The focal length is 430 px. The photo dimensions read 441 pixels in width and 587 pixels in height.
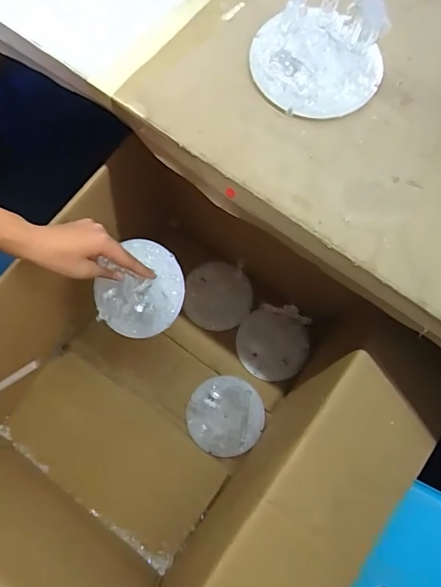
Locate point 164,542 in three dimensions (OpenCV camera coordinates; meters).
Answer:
(-0.089, 0.395, 0.688)

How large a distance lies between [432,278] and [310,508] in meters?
0.28

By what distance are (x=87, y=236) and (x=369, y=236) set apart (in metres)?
0.28

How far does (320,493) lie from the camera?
46.8 cm

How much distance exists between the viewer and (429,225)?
1.299ft

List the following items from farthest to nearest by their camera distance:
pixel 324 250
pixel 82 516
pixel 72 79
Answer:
pixel 82 516
pixel 72 79
pixel 324 250

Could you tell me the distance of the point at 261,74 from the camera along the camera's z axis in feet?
1.39

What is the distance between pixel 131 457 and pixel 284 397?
0.28 metres

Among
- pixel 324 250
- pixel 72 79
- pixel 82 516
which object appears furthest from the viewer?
pixel 82 516

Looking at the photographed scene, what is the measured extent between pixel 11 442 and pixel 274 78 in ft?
2.23

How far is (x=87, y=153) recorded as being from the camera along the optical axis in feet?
2.64

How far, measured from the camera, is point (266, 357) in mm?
751

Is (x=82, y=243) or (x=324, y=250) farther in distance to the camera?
(x=82, y=243)

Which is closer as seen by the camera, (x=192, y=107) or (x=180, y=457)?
(x=192, y=107)

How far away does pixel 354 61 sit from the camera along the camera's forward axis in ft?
1.38

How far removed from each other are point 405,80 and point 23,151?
66.5 centimetres

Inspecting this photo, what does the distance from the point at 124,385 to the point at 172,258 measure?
0.968 ft

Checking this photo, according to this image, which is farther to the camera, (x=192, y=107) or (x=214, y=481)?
(x=214, y=481)

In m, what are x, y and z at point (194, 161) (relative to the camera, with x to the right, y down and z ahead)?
(-0.025, -0.126, 0.415)

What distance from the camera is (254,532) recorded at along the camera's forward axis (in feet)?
1.42

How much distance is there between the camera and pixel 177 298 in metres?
0.57

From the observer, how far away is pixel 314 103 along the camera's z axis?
16.29 inches

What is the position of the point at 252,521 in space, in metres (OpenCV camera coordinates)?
(0.032, 0.228, 0.434)
